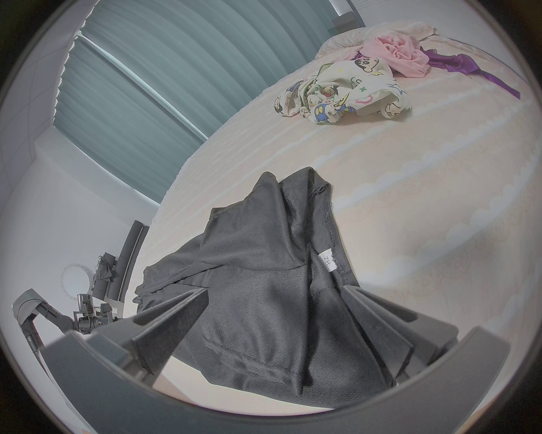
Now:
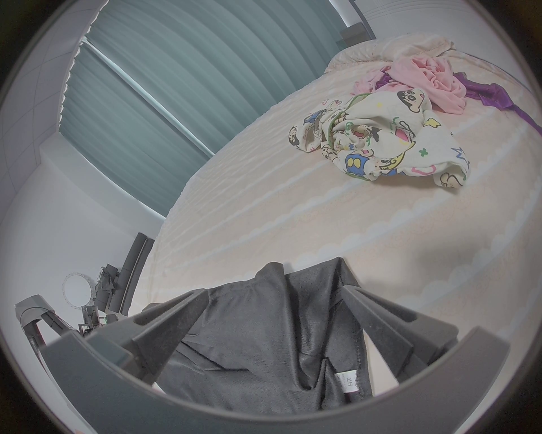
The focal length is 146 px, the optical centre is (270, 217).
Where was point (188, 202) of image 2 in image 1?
[184, 179]
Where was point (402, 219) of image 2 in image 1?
[356, 141]
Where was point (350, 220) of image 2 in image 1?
[317, 149]
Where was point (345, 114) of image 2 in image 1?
[316, 80]
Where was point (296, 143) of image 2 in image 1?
[280, 110]
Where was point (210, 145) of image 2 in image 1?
[204, 129]
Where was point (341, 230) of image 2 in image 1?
[310, 156]
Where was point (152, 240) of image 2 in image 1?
[148, 226]
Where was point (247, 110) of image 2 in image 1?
[241, 94]
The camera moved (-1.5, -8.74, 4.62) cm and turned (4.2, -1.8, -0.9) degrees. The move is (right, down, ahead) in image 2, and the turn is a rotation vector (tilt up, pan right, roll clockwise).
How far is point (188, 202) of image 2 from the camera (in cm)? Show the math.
Match in image 1: (184, 179)
Lens distortion: too large to triangulate
Estimated depth: about 75.1 cm
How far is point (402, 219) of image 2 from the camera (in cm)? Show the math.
Match in image 1: (356, 141)
Lens distortion: too large to triangulate
Estimated depth: about 11.6 cm
